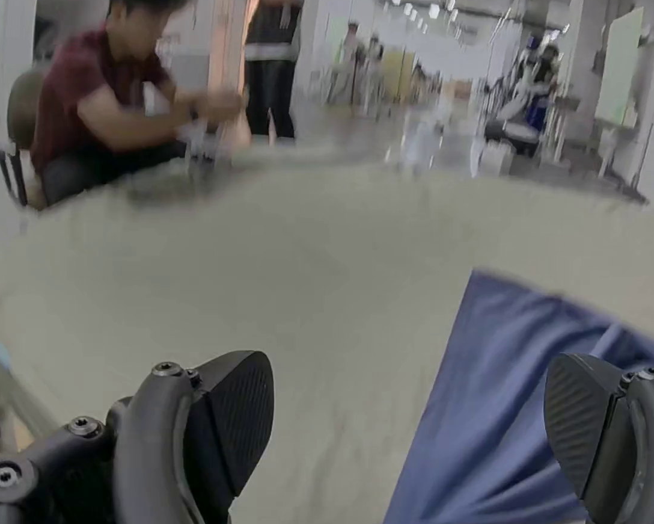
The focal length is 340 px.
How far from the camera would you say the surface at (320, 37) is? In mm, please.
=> 6259 millimetres
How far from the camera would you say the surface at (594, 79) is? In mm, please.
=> 3859 millimetres
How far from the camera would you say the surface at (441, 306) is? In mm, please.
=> 476 millimetres
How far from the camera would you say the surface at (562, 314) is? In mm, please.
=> 428 millimetres
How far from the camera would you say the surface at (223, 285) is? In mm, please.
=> 509 millimetres
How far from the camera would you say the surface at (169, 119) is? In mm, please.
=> 809 millimetres
